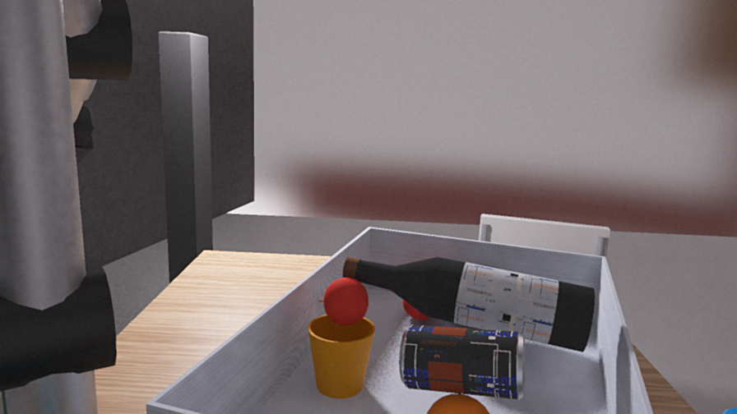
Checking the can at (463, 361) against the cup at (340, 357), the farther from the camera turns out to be the cup.
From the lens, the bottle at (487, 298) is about 648 mm away.
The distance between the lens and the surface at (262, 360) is 645 mm.
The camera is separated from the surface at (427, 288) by 666 mm.
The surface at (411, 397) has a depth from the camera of 692 mm.
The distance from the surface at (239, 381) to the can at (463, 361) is 239 mm.
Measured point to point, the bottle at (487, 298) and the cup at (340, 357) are 186 mm apart.
